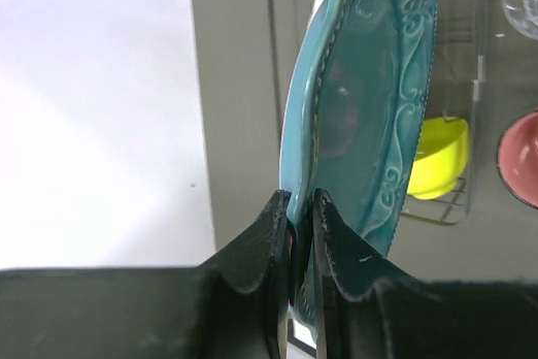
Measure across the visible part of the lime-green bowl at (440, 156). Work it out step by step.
Real span ~ 9.6 cm
Edges: (431, 199), (452, 117)
Apparent span = sqrt((452 - 431)**2 + (199 - 117)**2) = 85 px
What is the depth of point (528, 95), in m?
0.428
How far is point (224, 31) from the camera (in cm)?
74.9
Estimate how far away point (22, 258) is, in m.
0.634
